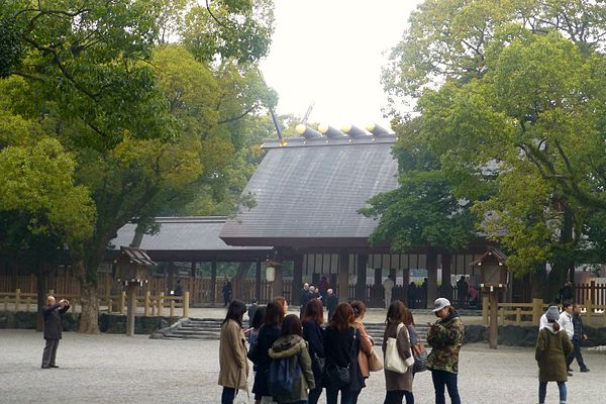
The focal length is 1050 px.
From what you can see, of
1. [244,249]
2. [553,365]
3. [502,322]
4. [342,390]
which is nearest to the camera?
[342,390]

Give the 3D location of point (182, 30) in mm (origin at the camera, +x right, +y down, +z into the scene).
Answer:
(-3363, -4770, 29266)

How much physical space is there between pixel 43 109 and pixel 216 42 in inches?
532

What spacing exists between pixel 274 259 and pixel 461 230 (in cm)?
969

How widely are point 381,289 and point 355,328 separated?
29.4m

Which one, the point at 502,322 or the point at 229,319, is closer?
the point at 229,319

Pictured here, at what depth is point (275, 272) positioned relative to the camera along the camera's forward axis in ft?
128

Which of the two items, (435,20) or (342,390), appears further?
(435,20)

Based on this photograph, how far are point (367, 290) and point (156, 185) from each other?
42.5 ft

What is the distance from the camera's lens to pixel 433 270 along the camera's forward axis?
3794 centimetres

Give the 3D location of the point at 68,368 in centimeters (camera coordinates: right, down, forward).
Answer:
(-438, 310, 1959)

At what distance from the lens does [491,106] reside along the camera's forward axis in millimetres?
25125

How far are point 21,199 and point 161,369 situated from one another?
8.45 metres

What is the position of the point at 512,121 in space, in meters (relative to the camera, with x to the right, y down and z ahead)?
(4.92, -1.88, 24.66)

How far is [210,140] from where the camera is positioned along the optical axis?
30.3 m

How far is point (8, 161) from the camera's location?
25672 millimetres

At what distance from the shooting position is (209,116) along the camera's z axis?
29.3 metres

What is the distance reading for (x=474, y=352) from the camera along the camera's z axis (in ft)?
86.3

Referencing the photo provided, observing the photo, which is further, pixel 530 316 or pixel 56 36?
pixel 530 316

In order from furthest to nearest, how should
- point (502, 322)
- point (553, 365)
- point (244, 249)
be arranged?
1. point (244, 249)
2. point (502, 322)
3. point (553, 365)

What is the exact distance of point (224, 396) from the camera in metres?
11.5

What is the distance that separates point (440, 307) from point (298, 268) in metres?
29.2

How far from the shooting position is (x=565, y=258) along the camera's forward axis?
1131 inches
